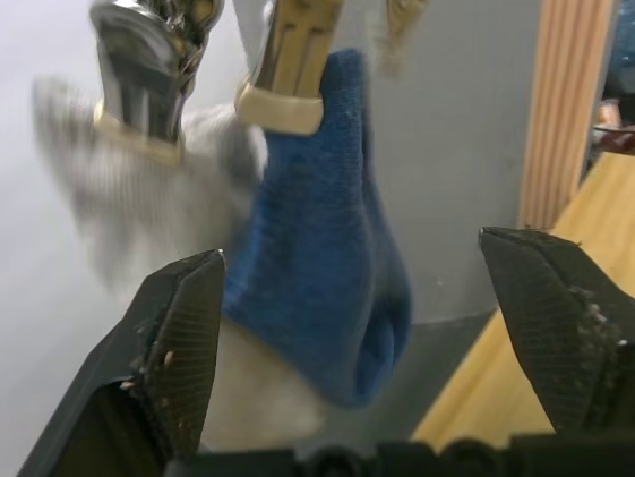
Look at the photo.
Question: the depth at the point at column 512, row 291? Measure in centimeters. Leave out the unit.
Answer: 9.2

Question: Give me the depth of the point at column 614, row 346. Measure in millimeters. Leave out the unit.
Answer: 62

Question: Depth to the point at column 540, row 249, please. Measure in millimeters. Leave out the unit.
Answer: 81

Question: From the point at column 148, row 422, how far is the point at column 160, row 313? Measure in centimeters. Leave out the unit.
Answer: 1.6

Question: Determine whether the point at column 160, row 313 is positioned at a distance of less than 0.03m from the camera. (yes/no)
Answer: no

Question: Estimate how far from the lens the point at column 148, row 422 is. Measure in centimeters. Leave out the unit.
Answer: 6.5

